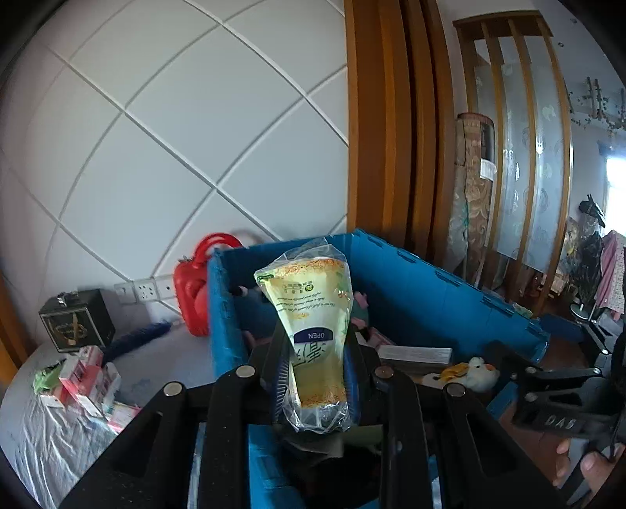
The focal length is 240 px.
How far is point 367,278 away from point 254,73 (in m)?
0.718

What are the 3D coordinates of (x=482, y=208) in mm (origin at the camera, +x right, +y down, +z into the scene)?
(793, -259, 885)

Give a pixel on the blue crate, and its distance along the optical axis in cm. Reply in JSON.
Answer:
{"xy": [411, 289], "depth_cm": 48.1}

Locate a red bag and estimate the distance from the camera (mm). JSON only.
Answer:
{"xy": [196, 289], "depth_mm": 604}

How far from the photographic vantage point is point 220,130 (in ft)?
1.981

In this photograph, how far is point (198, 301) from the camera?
0.616m

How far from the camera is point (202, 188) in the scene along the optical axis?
648 millimetres

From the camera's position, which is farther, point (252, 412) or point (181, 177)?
point (181, 177)

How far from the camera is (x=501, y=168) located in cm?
77.1

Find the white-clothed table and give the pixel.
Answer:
[39,443]

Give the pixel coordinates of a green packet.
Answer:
(47,376)

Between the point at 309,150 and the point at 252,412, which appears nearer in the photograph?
the point at 252,412

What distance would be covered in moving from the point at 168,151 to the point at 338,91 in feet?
1.950

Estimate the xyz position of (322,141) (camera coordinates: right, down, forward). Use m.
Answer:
(0.037, -0.417, 0.738)

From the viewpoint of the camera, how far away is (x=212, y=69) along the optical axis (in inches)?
19.89

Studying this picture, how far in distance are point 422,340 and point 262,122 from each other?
2.432 feet

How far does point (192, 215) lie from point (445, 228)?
95.5 centimetres

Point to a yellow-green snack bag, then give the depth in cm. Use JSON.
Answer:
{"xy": [313, 313], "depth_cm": 10.0}

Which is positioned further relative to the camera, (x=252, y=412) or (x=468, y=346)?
(x=468, y=346)

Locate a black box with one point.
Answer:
(76, 321)

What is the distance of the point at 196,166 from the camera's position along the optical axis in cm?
61.6

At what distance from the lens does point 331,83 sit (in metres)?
0.657

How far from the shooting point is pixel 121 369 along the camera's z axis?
0.496 m
